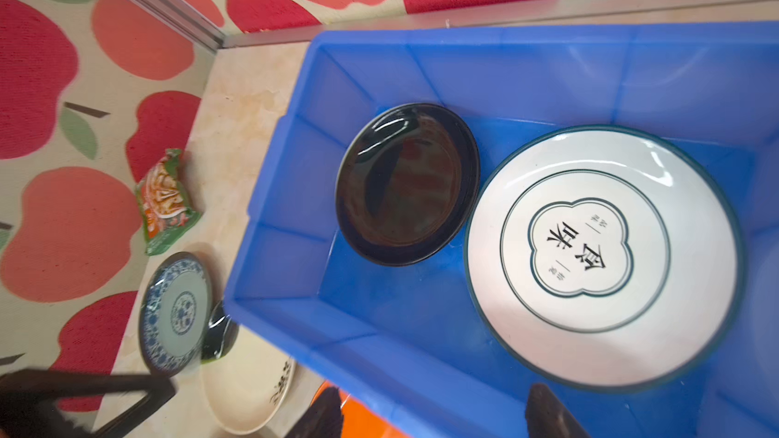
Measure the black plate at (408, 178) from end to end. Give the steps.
Physical size: about 14.6 cm
Edges: (408, 104), (408, 264)
Size in the image = 264 - 104 = 160 px
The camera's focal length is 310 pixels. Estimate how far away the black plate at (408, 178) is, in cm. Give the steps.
Distance from the camera = focal length * physical size / size in the image = 310 * 14.6 / 160 = 28.3 cm
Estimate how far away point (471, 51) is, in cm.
21.8
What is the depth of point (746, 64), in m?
0.16
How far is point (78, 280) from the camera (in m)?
0.47
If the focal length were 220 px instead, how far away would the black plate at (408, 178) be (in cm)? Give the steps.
Distance from the camera = focal length * physical size / size in the image = 220 * 14.6 / 160 = 20.1 cm
